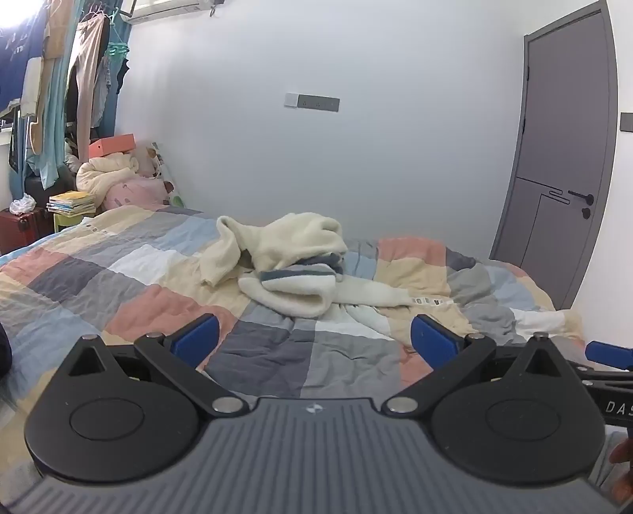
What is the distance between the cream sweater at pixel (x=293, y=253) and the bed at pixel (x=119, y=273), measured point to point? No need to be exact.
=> approx 429 millimetres
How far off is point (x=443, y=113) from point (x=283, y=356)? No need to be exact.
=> About 1687 millimetres, straight-line.
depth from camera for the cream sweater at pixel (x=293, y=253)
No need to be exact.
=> Approximately 679 millimetres.
